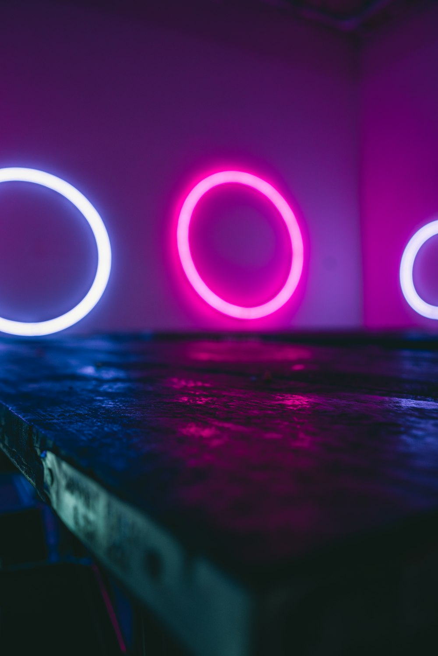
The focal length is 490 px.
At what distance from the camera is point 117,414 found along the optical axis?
433mm

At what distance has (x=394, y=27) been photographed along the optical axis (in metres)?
4.29

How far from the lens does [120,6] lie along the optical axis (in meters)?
3.59

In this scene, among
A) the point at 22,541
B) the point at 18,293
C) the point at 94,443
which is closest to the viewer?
the point at 94,443

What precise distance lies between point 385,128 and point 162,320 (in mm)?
2694

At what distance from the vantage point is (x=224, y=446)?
312mm

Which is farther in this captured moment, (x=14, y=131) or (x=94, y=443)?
(x=14, y=131)

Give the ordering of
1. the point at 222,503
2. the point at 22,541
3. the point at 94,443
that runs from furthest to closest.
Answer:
the point at 22,541, the point at 94,443, the point at 222,503

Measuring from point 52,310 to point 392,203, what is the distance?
3054mm

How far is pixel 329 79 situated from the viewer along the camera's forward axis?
4.55 metres

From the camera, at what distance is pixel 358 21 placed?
4355 mm

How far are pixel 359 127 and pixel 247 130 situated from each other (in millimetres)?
1297

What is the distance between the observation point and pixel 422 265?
4262 mm

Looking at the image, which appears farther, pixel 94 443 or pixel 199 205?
pixel 199 205

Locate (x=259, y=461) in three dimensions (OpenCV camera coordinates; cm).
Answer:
(2, 7, 28)

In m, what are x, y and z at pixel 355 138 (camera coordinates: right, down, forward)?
(1.30, -1.81, 4.71)

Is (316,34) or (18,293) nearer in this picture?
(18,293)

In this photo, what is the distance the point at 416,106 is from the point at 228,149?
1626 millimetres

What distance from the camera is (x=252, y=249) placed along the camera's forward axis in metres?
4.08

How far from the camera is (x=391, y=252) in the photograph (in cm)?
445

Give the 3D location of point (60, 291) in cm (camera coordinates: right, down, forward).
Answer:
(-109, -25, 339)

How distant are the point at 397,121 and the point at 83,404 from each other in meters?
4.57

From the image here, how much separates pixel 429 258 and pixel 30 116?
3300 mm
